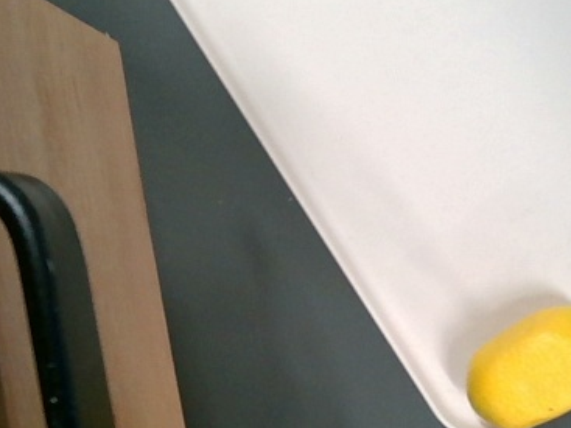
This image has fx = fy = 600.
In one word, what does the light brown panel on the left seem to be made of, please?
Wood
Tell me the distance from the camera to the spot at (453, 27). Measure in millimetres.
approximately 350 mm
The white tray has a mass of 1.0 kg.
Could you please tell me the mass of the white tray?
The white tray has a mass of 1.0 kg.
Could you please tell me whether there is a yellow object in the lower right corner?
Yes, there is.
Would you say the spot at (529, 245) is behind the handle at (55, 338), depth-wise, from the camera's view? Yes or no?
yes
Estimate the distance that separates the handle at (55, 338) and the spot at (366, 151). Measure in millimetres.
approximately 274 mm
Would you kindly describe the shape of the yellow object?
A rounded oval
